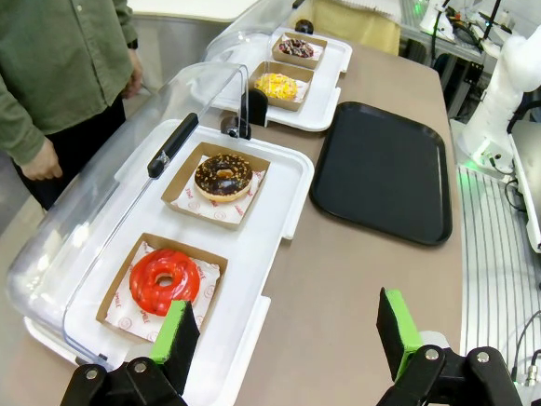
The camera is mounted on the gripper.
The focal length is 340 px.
is the spot at pixel [355, 316] more distant from the lens than the spot at pixel [169, 149]
(yes/no)
yes
Is the spot at pixel [363, 236] more than 30 inches from where the picture was taken? (yes/no)
no
I'd like to know the distance between the spot at pixel [10, 120] and the spot at pixel [355, 316]. (in inches)
25.3
How far off is the spot at pixel [106, 280] from whoever took this picture? (in inches)
16.9
I need the depth offset of the spot at pixel [494, 242] relative to the spot at pixel [10, 120], please. (in inches)
10.2
What's the distance to the spot at pixel [28, 259] from the camera position? (in inches)
10.3
